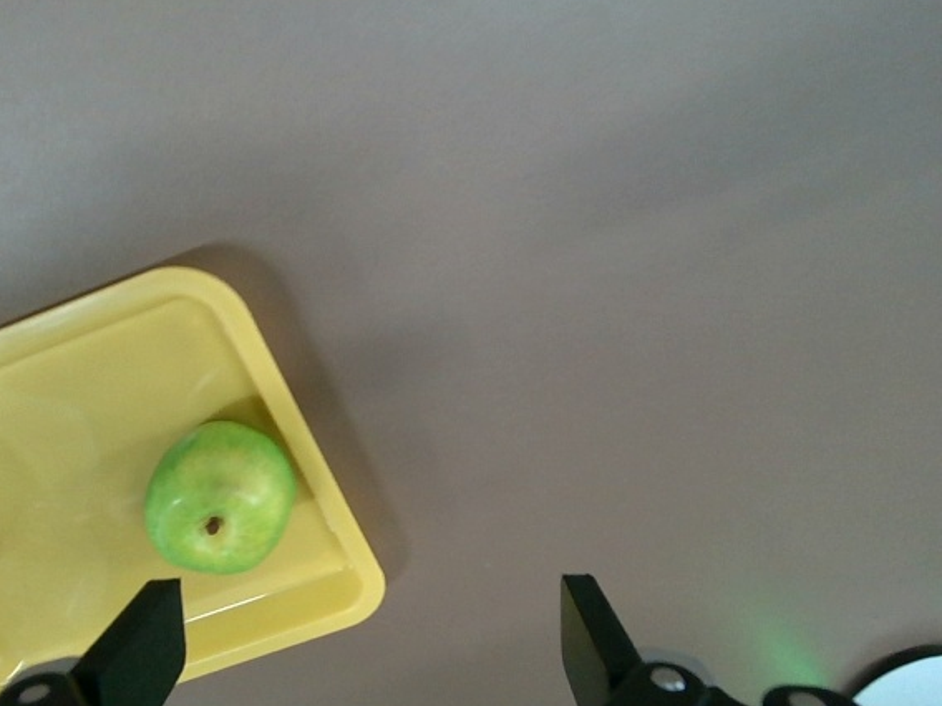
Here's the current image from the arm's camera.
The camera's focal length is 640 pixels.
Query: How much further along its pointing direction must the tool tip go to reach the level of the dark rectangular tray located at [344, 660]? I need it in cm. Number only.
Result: dark rectangular tray not visible
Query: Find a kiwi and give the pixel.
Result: not found
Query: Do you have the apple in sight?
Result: yes
